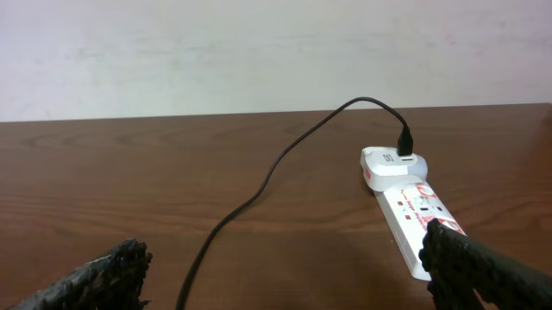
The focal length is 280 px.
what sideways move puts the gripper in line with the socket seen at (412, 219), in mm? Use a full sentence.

To line the gripper up with the socket seen at (412, 219), it needs to move 146 mm right.

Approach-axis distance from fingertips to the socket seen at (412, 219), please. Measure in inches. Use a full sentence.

The along-axis distance from the fingertips to the socket seen at (412, 219) works out to 6.6 in.

